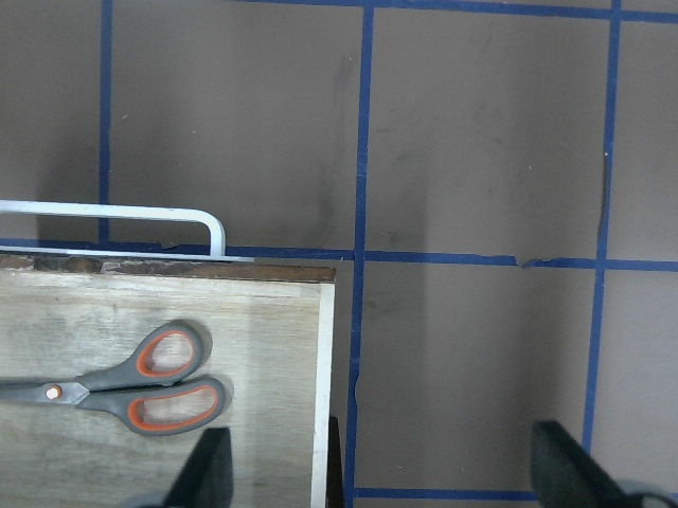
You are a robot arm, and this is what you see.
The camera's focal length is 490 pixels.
1. Depth estimate for the white bar handle at pixel x=201, y=219, please. Tell me briefly.
I'd estimate 32.8 centimeters.
2. Tell me how to nudge the arm so it's aiming right at the white bar handle at pixel x=201, y=219. Tell me briefly.
10.6 centimeters left and 6.6 centimeters up.
3. How far is the scissors at pixel x=171, y=354 from the end effector fingertips? Tell me briefly.
I estimate 24.4 centimeters.
